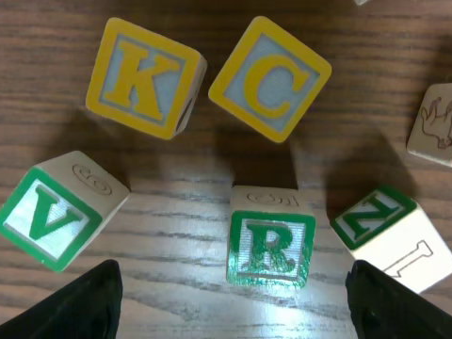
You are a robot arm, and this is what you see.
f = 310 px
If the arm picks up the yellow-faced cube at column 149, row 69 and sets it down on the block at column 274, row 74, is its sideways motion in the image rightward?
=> Yes
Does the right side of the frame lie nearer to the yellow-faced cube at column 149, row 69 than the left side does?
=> No
